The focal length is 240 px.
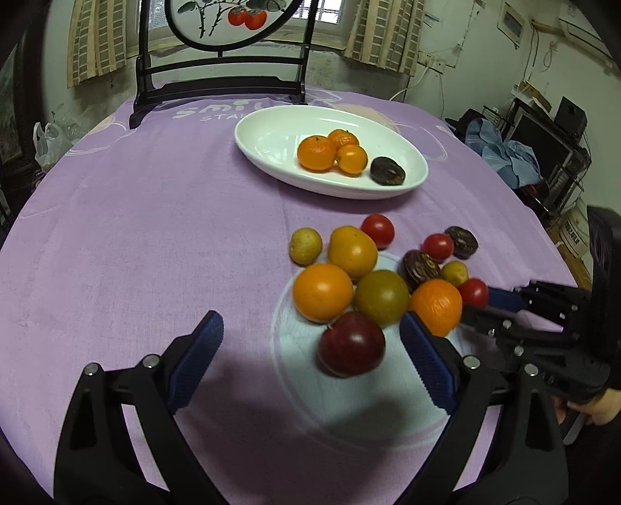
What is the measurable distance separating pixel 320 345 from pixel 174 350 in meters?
0.080

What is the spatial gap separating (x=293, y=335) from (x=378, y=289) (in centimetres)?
6.2

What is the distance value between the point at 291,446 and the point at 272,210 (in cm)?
18.8

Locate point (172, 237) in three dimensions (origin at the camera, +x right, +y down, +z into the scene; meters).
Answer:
(-0.116, -0.008, 0.177)

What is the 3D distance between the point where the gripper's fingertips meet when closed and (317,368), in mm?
40

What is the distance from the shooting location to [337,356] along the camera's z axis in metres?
0.117

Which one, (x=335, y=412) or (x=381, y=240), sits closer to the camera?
(x=335, y=412)

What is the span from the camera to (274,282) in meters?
0.170

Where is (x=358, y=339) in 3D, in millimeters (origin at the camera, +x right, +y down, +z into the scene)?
(25, 49, 118)

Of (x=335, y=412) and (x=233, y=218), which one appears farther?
(x=233, y=218)

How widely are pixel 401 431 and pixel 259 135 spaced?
1.149 ft

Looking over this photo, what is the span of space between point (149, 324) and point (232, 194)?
0.473ft

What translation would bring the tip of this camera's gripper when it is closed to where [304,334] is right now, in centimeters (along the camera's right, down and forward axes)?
(-0.4, 2.2, 1.7)

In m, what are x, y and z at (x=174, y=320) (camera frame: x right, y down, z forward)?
(-0.091, 0.049, 0.135)

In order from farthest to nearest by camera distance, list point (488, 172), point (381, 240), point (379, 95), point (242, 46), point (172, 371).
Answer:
1. point (379, 95)
2. point (488, 172)
3. point (242, 46)
4. point (381, 240)
5. point (172, 371)

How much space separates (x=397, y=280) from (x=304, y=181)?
0.116 metres

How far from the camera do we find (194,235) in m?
0.183

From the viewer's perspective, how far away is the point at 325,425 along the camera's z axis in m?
0.109

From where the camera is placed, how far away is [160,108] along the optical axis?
379mm

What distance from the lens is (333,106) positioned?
1.436 ft

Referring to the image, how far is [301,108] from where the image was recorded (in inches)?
13.81

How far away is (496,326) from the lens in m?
0.124

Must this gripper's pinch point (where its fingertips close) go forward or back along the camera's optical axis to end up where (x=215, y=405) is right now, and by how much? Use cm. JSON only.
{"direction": "back", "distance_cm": 2.4}

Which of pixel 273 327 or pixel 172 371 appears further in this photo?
pixel 273 327

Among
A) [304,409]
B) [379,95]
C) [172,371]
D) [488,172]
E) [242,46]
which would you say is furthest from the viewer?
[379,95]

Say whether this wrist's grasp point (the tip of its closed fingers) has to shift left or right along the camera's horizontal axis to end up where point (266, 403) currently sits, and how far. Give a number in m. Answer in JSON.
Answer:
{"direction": "left", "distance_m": 0.025}

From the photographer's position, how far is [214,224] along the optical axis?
19.4 centimetres
